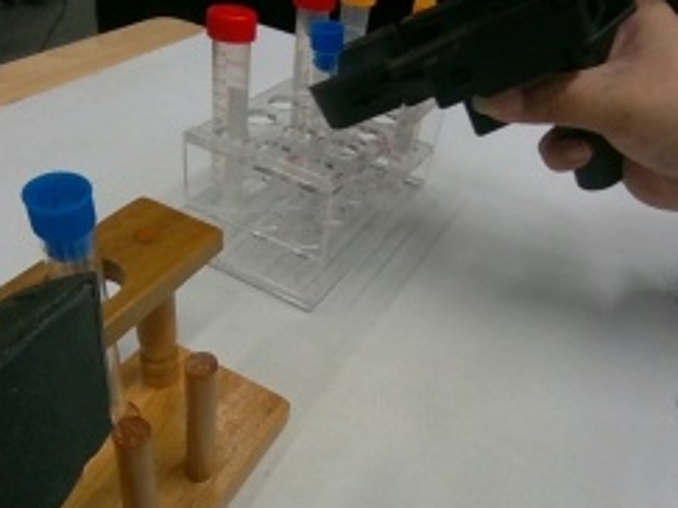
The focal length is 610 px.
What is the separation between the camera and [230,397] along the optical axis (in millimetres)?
238

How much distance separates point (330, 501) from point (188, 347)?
0.097 metres

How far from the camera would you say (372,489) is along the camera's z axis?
0.754ft

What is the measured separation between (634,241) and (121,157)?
0.339 meters

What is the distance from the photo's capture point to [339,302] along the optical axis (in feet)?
1.028

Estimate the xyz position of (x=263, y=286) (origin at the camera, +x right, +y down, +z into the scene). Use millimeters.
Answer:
(-39, 17, 311)

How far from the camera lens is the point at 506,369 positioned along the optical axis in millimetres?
290

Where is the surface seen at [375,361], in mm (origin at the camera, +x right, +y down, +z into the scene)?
(17, 51, 283)

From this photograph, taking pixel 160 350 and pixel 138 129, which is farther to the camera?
pixel 138 129

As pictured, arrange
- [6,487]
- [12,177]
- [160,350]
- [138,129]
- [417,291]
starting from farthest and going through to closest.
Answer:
[138,129], [12,177], [417,291], [160,350], [6,487]

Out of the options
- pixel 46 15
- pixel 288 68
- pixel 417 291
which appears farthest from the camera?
pixel 46 15

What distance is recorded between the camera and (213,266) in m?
0.321

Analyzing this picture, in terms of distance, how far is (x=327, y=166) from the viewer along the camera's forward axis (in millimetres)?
285

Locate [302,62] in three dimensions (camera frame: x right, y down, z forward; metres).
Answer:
(-0.020, -0.103, 0.332)

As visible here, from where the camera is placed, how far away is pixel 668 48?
243 mm

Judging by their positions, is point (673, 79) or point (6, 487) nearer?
point (6, 487)

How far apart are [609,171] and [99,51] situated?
0.475m

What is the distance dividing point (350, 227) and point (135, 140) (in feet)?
0.565

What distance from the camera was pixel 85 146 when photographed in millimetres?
399

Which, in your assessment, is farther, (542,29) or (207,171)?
(207,171)

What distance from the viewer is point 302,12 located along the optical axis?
313mm

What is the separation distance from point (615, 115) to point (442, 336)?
0.418 feet

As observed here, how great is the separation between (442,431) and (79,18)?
2447 millimetres
